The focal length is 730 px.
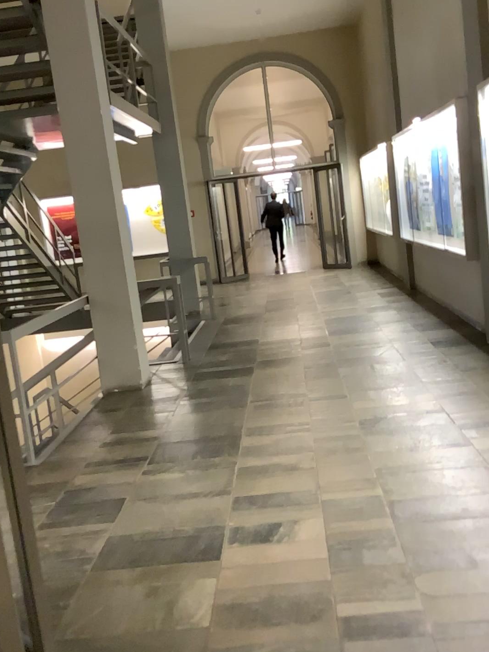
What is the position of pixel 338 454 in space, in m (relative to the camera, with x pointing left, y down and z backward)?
(-0.54, 0.74, -4.23)

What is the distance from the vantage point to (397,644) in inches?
93.8

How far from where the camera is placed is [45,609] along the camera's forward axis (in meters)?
2.84

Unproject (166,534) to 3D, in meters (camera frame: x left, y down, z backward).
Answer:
(0.37, 0.98, -3.45)

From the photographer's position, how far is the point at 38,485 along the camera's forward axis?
4.33m

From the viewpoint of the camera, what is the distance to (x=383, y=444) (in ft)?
14.1

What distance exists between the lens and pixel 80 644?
103 inches

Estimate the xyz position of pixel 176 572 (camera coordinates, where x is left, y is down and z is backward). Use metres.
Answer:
(0.28, 1.03, -3.07)

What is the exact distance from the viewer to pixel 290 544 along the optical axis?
318 centimetres

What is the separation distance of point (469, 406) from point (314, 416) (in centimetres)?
102

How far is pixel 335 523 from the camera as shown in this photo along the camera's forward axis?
3.34 metres

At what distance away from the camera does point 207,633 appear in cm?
259

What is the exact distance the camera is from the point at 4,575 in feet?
7.12
